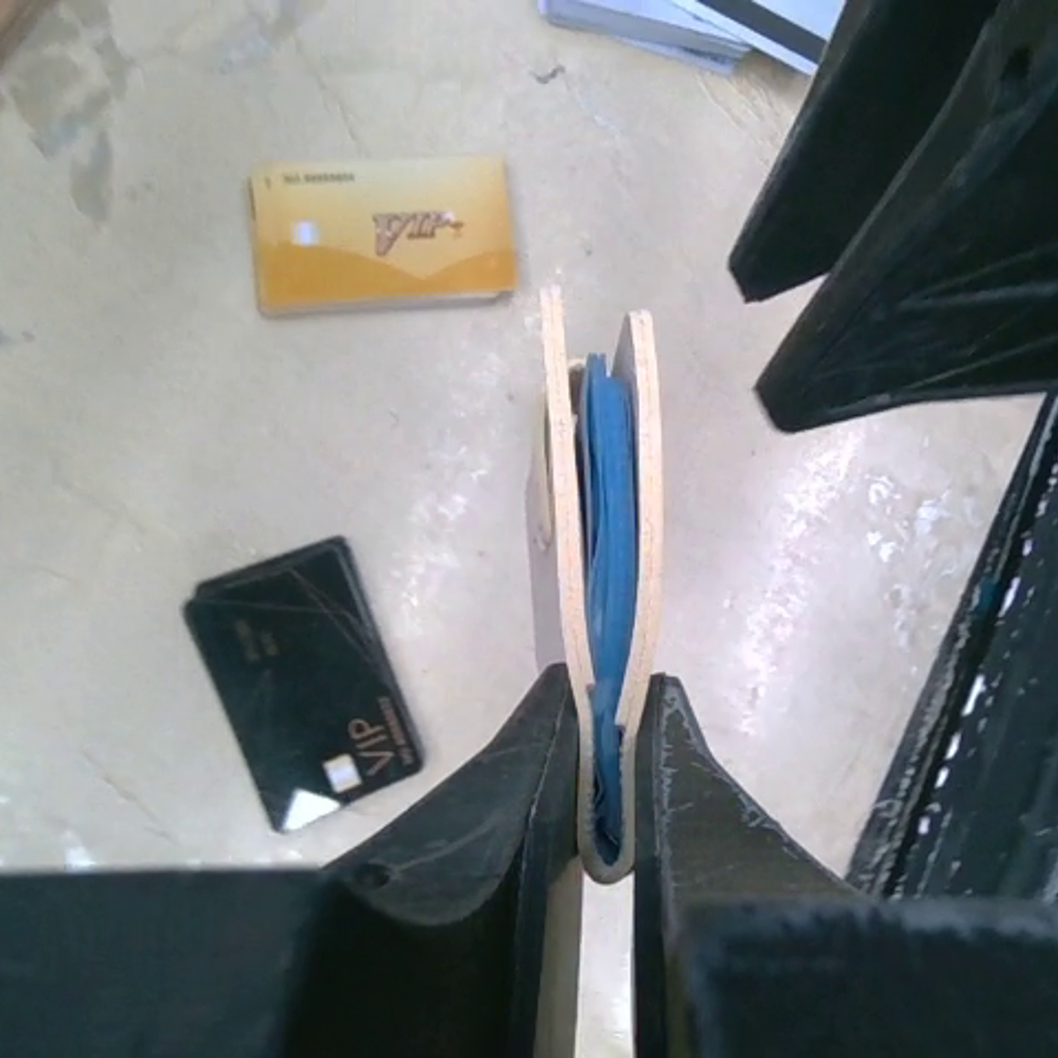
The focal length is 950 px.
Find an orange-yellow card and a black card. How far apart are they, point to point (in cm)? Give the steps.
Orange-yellow card: pixel (371, 230), depth ≈ 35.1 cm
Black card: pixel (281, 622), depth ≈ 32.7 cm
Difference in the image plane ≈ 14.6 cm
Depth difference = 35.1 - 32.7 = 2.4 cm
Total distance = sqrt(difference in the image plane^2 + depth difference^2) = sqrt(14.6^2 + 2.4^2) = 14.8 cm
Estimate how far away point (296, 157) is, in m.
0.358
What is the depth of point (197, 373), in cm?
34.1
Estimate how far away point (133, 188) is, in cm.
34.3
